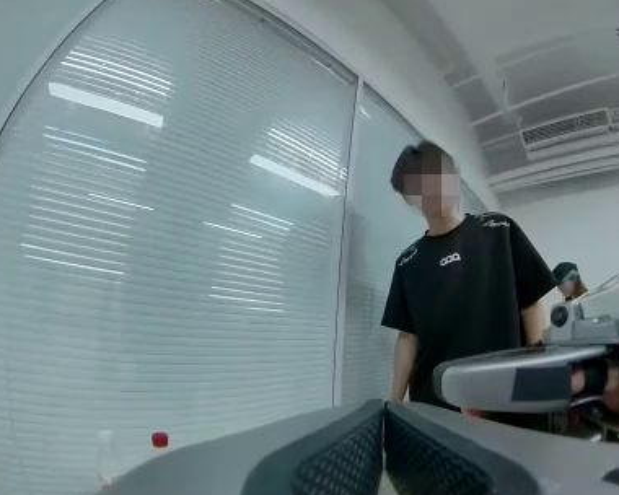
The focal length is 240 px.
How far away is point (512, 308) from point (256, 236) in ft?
2.516

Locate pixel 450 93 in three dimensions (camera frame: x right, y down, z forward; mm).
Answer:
(1275, -1591, 1985)

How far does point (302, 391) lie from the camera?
736 millimetres

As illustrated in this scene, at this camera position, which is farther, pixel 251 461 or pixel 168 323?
pixel 168 323

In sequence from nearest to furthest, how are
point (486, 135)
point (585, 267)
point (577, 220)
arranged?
point (585, 267) → point (577, 220) → point (486, 135)

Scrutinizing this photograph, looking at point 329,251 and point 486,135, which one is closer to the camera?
point 329,251

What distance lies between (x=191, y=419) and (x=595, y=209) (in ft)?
11.408

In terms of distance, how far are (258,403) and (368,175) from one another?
100.0 centimetres

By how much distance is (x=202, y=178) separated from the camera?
712mm

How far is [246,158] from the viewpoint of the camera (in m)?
0.795

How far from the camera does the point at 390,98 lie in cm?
129.0

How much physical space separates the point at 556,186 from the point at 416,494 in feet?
10.958

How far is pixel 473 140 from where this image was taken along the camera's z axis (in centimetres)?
215.5

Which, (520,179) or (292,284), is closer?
(292,284)

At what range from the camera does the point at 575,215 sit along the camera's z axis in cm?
163.0

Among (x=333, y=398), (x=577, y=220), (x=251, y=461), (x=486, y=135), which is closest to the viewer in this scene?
(x=251, y=461)

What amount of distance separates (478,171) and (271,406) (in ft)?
8.596

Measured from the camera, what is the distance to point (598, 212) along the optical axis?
1.417 m

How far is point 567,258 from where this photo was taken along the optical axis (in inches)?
64.18

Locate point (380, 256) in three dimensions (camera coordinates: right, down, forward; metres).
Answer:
(0.307, 0.036, 1.044)

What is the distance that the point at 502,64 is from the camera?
149.3cm

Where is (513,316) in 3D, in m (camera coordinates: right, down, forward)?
(0.529, 0.176, 0.477)

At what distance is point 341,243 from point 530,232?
2547mm
